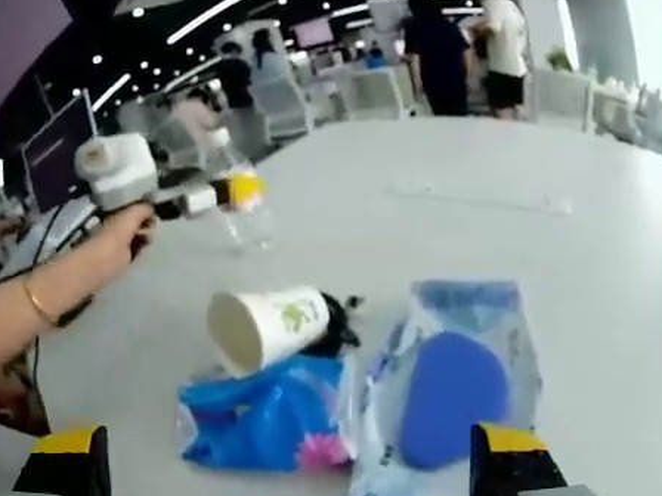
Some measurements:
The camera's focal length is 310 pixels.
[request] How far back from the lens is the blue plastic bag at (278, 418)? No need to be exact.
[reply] In this image, the depth of the blue plastic bag at (278, 418) is roughly 20 centimetres.
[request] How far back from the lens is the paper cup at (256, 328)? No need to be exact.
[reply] In this image, the depth of the paper cup at (256, 328) is roughly 21 centimetres.
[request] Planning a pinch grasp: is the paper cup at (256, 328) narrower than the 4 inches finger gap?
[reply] Yes.
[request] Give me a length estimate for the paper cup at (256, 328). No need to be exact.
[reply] In the real world, the longest dimension of the paper cup at (256, 328) is about 10 centimetres.
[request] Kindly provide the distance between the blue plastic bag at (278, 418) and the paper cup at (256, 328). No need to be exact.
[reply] The real-world distance between the blue plastic bag at (278, 418) and the paper cup at (256, 328) is approximately 6 centimetres.
